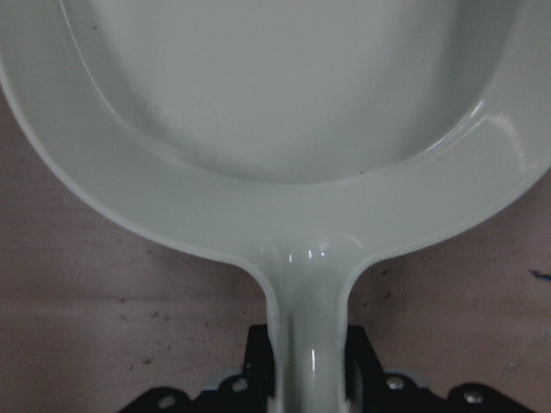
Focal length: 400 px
Need to know if the surface at (x=410, y=116) is further from the camera than the surface at (x=252, y=258).
yes

Estimate how far from the lens the surface at (x=37, y=233) is. A rough figure will do.
approximately 21 cm

What depth would a depth sensor at the camera report for the surface at (x=499, y=285)? A rough figure will do.
approximately 22 cm

Tell me the distance from the camera to the surface at (x=403, y=182). A rough figure will do.
approximately 18 cm

Tell me the distance between the surface at (x=434, y=181) and the surface at (x=505, y=94). A rough figure will do.
approximately 5 cm

